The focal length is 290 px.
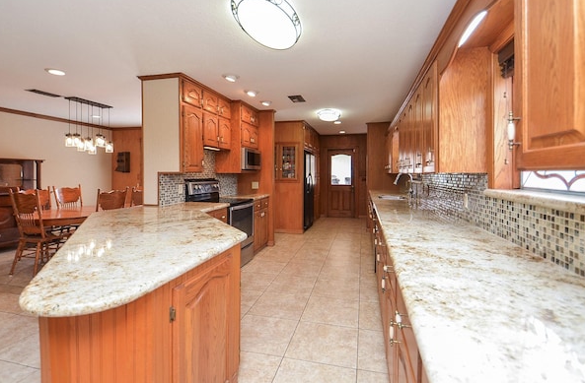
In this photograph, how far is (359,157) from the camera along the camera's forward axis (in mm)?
7982

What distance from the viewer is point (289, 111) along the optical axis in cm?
503

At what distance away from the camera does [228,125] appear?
4.29 meters

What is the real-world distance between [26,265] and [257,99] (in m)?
3.90

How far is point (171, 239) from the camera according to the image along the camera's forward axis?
62.6 inches

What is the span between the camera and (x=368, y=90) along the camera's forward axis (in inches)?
147

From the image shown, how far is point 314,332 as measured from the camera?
2292 mm

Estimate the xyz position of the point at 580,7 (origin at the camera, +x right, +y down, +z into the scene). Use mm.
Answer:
(655, -420, 644)

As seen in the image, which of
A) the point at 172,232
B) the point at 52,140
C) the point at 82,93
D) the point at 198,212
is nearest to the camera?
the point at 172,232

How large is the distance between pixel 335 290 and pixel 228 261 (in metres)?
1.86

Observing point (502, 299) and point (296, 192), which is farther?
point (296, 192)

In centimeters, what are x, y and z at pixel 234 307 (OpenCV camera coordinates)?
(-32, 65, 162)

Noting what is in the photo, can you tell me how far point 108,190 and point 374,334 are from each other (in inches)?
286

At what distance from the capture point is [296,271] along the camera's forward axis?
3716 millimetres

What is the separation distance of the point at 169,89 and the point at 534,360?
11.6 feet

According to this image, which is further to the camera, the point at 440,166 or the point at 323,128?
the point at 323,128

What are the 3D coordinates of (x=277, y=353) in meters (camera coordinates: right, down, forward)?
(-0.10, 1.13, 2.02)

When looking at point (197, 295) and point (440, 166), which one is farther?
point (440, 166)

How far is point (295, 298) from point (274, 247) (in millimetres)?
2012

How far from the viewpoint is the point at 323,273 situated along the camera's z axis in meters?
3.63

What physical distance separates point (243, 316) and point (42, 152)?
582 cm

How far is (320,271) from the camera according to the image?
3.71 meters

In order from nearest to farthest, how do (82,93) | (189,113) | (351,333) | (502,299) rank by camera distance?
(502,299), (351,333), (189,113), (82,93)
